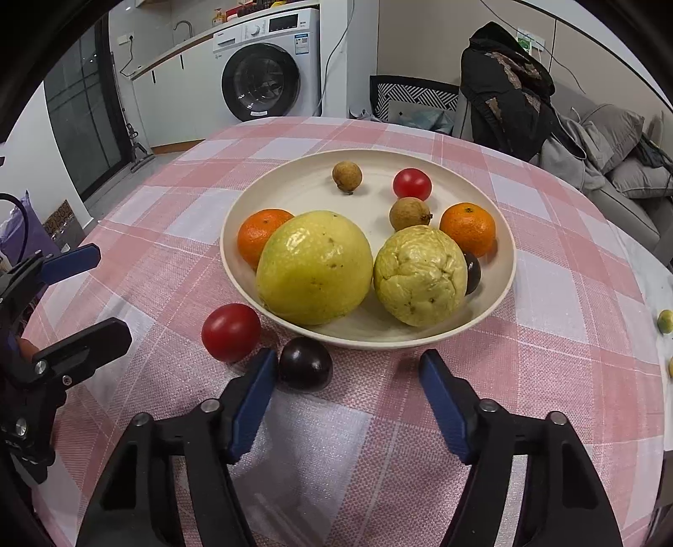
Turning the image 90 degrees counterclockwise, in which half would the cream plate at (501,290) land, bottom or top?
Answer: top
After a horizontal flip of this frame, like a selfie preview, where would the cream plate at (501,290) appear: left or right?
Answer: left
